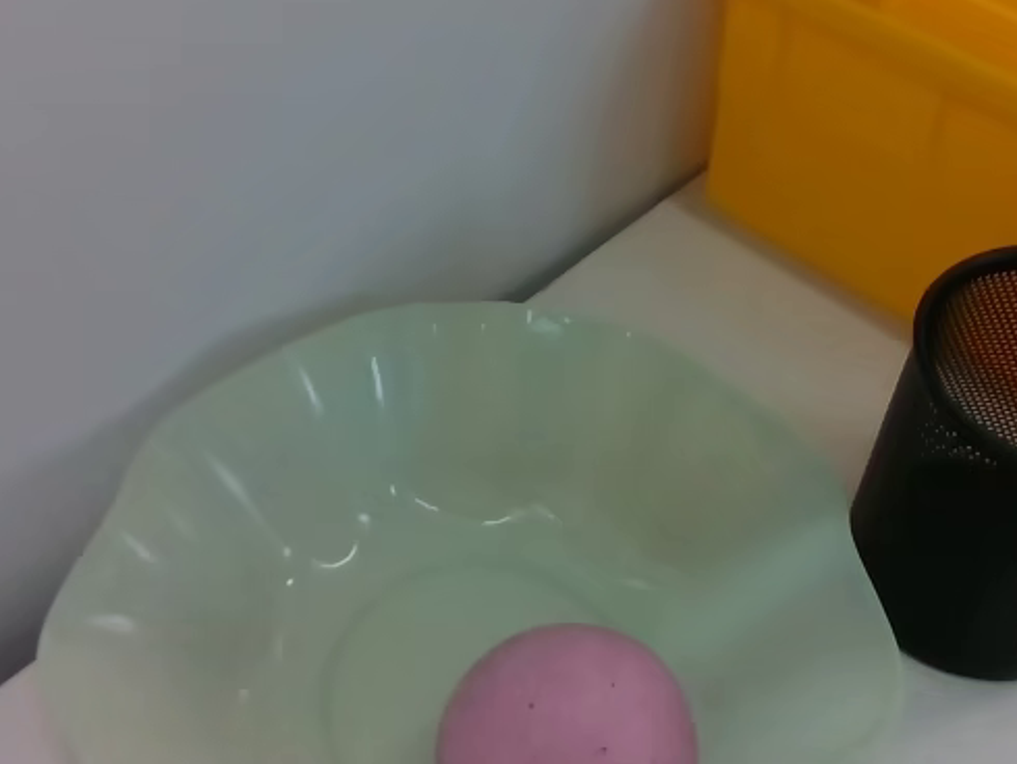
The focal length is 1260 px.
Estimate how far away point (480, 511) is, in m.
0.417
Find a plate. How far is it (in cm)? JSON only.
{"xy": [301, 517], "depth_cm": 39.8}
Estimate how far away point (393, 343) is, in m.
0.398
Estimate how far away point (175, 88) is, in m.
0.320
